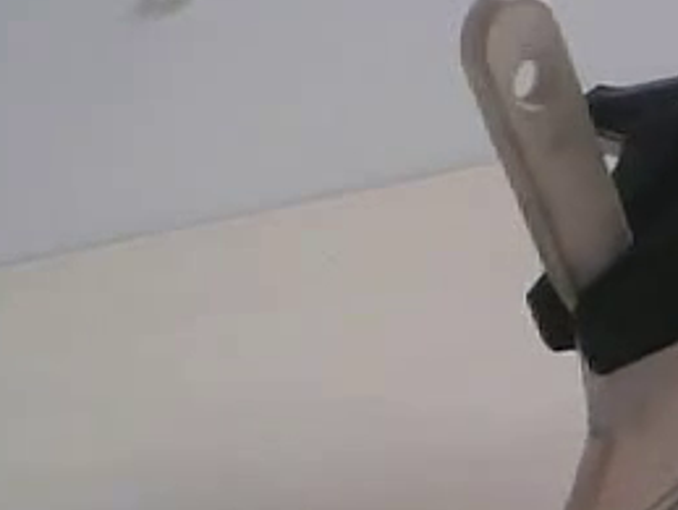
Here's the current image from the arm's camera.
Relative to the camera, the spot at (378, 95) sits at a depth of 70.0 cm.
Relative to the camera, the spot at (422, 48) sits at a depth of 69.8 cm.
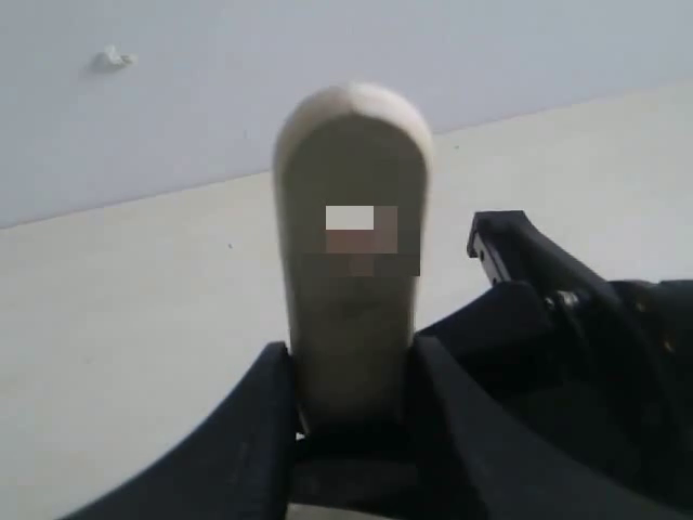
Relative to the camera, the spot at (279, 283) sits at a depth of 40.0 cm.
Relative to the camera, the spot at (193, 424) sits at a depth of 32.8 cm.
